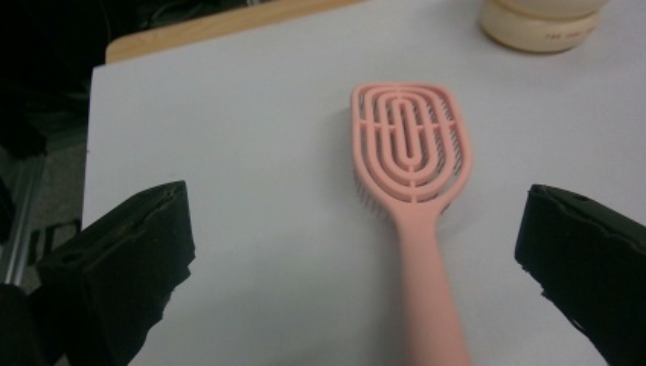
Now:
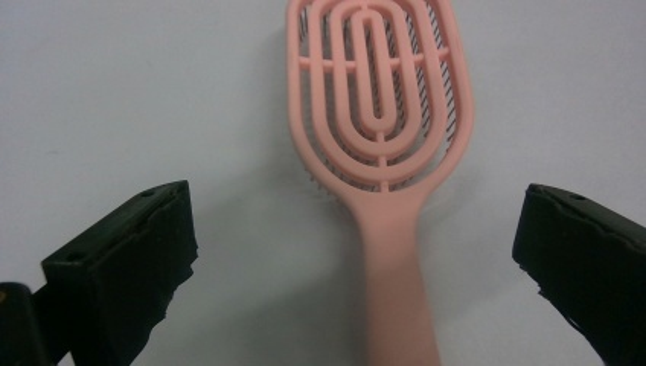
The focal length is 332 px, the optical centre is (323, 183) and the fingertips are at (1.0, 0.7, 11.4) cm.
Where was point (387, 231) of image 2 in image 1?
[417, 229]
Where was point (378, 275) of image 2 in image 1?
[411, 263]
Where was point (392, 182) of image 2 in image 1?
[419, 197]
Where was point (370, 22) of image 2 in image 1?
[404, 105]
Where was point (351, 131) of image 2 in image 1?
[392, 164]
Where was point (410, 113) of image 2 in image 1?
[430, 156]
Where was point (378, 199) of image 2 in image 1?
[410, 206]
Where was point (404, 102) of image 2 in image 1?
[427, 150]
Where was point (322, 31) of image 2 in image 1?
[373, 107]
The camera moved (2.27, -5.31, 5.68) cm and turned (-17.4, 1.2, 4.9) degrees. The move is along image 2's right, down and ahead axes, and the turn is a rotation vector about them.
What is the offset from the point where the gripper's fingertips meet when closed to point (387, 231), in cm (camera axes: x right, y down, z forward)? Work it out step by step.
Same point in image 1: (417, 229)
Lens distortion: small
Corrected for the turn = (417, 229) rotated by (17.4, -1.2, -4.9) degrees = (409, 120)
Parallax in y = 120 - 231 = -111 px
Pixels from centre = 120 - 183 = -63 px
Depth = (focal length * move down - pixels from centre * move ahead) / parallax = (332 * (-5.31) - (-63) * 5.68) / (-111) = (-1762.92 - (-357.84)) / (-111) = -1405.08 / (-111) = 12.7 cm
Right of the camera = (x - centre x) * depth / focal length = (387 - 323) * 12.7 / 332 = 2.4 cm
Down from the camera = (y - centre y) * depth / focal length = (231 - 183) * 12.7 / 332 = 1.8 cm
From the fingertips = (right, down, depth) - fingertips = (2.4, 1.8, 12.7) - (1.0, 0.7, 11.4) = (1.4, 1.1, 1.3) cm
Between the fingers? maybe
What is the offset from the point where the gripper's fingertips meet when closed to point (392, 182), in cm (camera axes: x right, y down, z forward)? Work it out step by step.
Same point in image 1: (419, 197)
Lens distortion: small
Corrected for the turn = (419, 197) rotated by (17.4, -1.2, -4.9) degrees = (411, 86)
Parallax in y = 86 - 182 = -96 px
Pixels from centre = 86 - 183 = -97 px
Depth = (focal length * move down - pixels from centre * move ahead) / parallax = (332 * (-5.31) - (-97) * 5.68) / (-96) = (-1762.92 - (-550.96)) / (-96) = -1211.96 / (-96) = 12.6 cm
Right of the camera = (x - centre x) * depth / focal length = (392 - 323) * 12.6 / 332 = 2.6 cm
Down from the camera = (y - centre y) * depth / focal length = (182 - 183) * 12.6 / 332 = 0.0 cm
From the fingertips = (right, down, depth) - fingertips = (2.6, 0.0, 12.6) - (1.0, 0.7, 11.4) = (1.6, -0.7, 1.2) cm
Between the fingers? maybe
